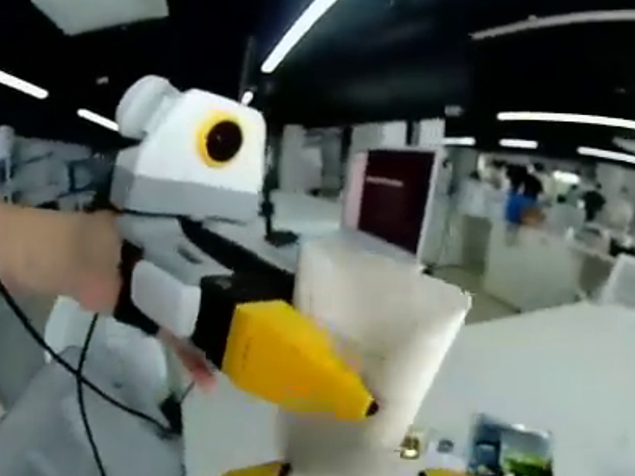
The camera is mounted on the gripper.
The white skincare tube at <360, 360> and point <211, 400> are 45 cm apart.
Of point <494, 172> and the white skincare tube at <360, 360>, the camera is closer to the white skincare tube at <360, 360>.
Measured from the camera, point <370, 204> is 84 cm away.
